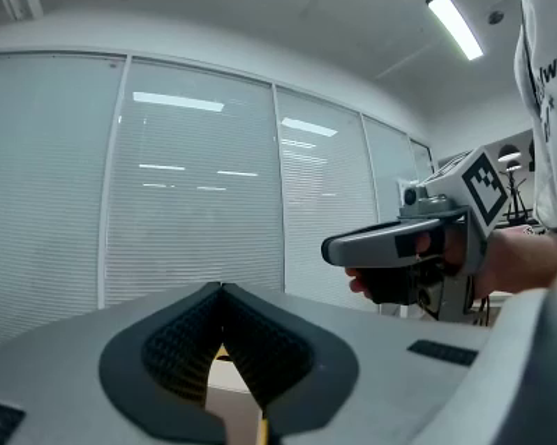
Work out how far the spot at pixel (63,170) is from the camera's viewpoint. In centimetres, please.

73cm

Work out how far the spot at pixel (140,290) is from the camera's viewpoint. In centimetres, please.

99cm

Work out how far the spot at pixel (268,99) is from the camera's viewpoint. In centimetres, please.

148cm

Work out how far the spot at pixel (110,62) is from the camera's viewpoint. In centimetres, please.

82cm

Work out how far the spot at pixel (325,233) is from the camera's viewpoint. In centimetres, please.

173cm

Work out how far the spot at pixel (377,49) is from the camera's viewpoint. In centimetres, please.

241cm

